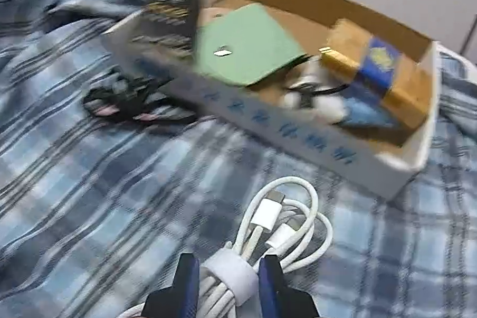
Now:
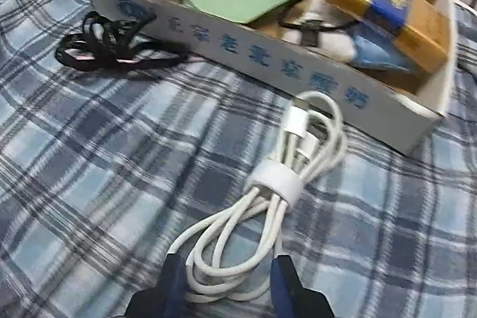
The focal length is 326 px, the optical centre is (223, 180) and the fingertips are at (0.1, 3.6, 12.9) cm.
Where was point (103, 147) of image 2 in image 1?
[126, 194]
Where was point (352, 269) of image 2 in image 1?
[337, 301]
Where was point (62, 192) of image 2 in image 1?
[88, 231]
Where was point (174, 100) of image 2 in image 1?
[188, 154]
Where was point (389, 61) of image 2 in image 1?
[376, 119]
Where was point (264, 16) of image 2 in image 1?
[266, 78]
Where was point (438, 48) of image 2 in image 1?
[419, 107]
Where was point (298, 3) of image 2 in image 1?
[297, 65]
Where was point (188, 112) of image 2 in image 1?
[200, 166]
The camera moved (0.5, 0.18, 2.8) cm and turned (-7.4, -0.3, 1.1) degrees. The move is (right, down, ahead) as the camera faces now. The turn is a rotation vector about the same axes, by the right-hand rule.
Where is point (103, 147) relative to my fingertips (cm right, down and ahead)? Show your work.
Same point in image 1: (126, 194)
Lens distortion: small
With the camera's turn undone = (126, 194) rotated by (7.4, 0.3, -1.1) degrees = (128, 154)
Disparity in x = 128 - 103 = 25 px
Pixels from centre = 128 - 223 = -95 px
Depth = (focal length * move right - pixels from centre * move ahead) / disparity = (326 * 0.5 - (-95) * 2.8) / 25 = (163 - (-266)) / 25 = 429 / 25 = 17.2 cm
Right of the camera ≈ -6.7 cm
Down from the camera ≈ -1.8 cm
Offset = (right, down, depth) - fingertips = (-6.7, -1.8, 17.2) - (0.1, 3.6, 12.9) = (-6.8, -5.4, 4.3) cm
Between the fingers? no
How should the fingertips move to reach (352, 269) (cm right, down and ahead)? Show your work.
Same point in image 1: (337, 301)
Lens distortion: too large to triangulate
Estimated depth ≈ 13.8 cm
Right of the camera ≈ 6.0 cm
Down from the camera ≈ 4.1 cm
Offset = (right, down, depth) - fingertips = (6.0, 4.1, 13.8) - (0.1, 3.6, 12.9) = (5.9, 0.5, 0.9) cm
Between the fingers? no
